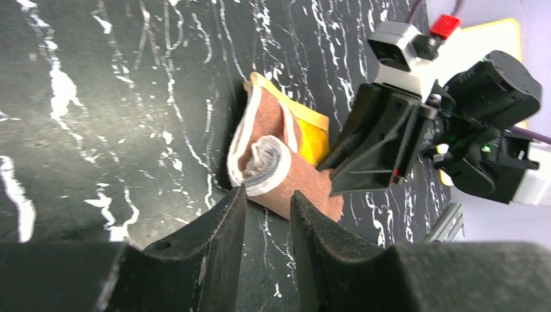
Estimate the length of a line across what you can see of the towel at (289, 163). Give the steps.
True size ≈ 11.5 cm
Edge pixels: (278, 214), (302, 105)
Apparent size = √((302 − 278)² + (214 − 105)²) = 112 px
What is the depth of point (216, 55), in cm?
24.1
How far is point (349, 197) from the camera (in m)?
0.38
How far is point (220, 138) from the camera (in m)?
0.24
